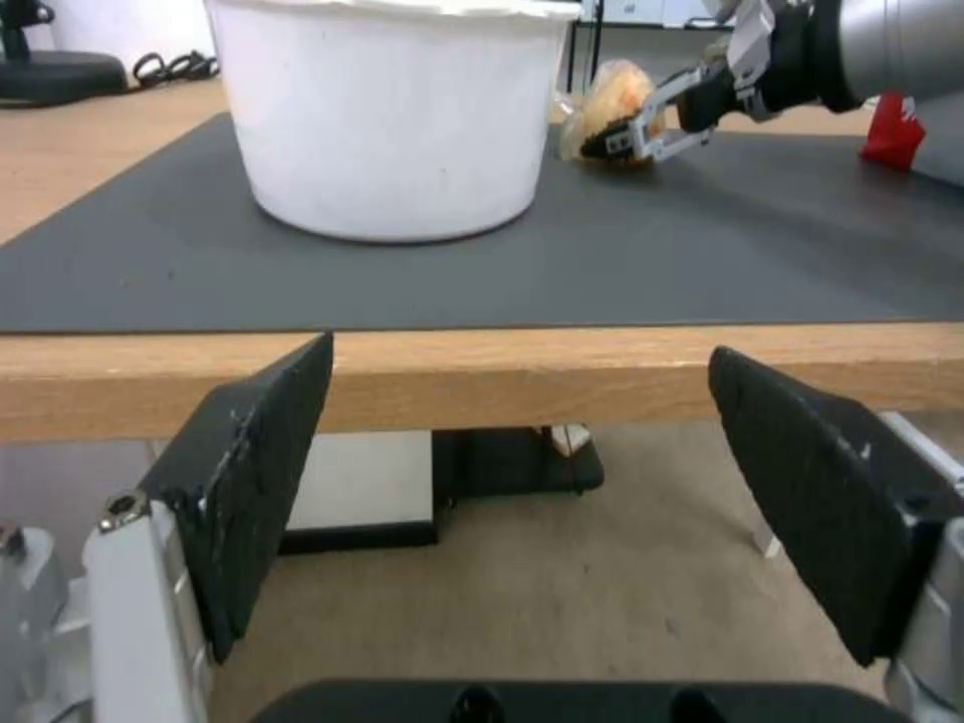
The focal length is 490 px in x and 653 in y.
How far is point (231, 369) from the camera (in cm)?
19.7
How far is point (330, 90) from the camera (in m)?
0.23
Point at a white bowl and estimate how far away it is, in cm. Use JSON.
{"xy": [393, 118], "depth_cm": 24.3}
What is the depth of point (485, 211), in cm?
29.6
